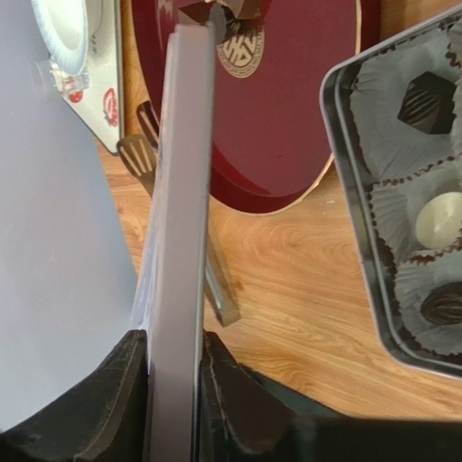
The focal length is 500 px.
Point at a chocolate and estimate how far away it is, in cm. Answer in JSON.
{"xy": [452, 305], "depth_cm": 29.9}
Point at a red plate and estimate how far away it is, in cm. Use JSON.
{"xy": [271, 152], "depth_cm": 42.7}
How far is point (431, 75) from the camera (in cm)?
25.8
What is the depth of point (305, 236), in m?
0.43
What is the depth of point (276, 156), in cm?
42.4
